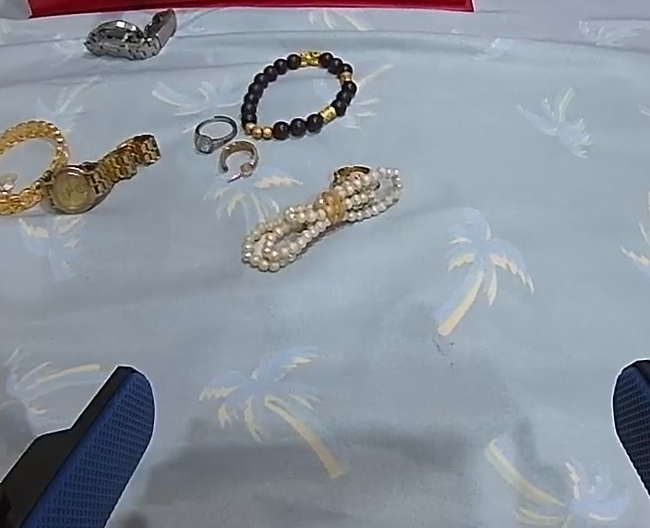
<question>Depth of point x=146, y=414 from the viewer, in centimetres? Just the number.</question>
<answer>11.2</answer>
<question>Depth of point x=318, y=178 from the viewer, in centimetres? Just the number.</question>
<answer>24.8</answer>
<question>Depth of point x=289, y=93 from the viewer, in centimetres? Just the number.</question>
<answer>28.4</answer>
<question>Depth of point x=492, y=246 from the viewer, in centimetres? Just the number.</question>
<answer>22.1</answer>
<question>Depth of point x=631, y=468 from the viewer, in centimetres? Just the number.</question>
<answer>16.3</answer>
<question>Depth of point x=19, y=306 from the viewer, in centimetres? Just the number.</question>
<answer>21.4</answer>
